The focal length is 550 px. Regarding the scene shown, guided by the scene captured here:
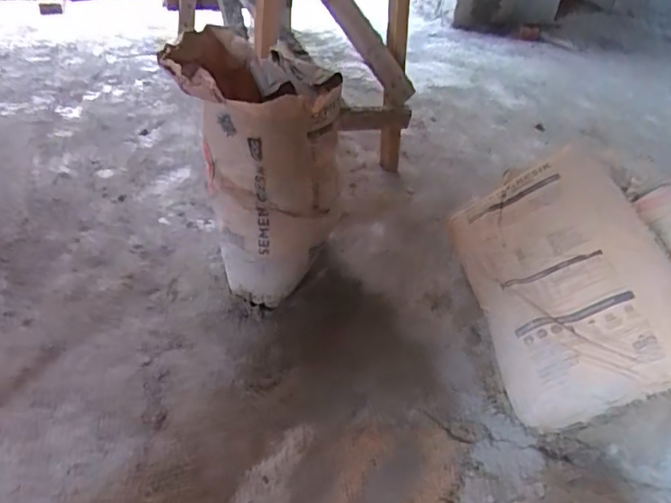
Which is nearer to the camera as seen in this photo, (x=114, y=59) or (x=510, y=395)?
(x=510, y=395)

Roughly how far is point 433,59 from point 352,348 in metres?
1.795

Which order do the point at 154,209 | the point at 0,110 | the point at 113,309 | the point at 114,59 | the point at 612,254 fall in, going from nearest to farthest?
the point at 612,254
the point at 113,309
the point at 154,209
the point at 0,110
the point at 114,59

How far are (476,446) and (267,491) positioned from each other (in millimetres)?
402

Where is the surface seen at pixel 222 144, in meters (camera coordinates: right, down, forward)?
(-0.236, -0.223, 1.153)

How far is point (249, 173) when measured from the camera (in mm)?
1163

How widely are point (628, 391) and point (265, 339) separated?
2.326 ft

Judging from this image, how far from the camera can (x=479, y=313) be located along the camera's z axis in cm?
132.3

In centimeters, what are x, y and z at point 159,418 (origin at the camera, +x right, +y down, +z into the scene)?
(-33.7, 31.9, 106.0)

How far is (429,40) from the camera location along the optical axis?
262.9 centimetres

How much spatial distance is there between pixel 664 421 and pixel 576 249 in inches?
13.66

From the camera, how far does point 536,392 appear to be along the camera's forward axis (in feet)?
3.438

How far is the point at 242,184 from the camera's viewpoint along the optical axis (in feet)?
3.900

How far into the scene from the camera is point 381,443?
3.519ft

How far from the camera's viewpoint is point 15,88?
6.485ft

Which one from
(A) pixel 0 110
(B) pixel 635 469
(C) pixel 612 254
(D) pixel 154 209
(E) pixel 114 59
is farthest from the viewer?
(E) pixel 114 59

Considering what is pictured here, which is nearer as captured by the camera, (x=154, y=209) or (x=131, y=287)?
(x=131, y=287)

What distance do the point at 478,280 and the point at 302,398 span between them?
0.476m

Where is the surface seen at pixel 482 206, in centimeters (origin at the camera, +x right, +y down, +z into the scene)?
(35.5, -11.0, 133.9)

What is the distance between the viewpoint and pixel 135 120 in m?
1.940

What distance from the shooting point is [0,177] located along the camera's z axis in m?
1.622

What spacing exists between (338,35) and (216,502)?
2.133 m

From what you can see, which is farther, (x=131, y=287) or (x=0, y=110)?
(x=0, y=110)
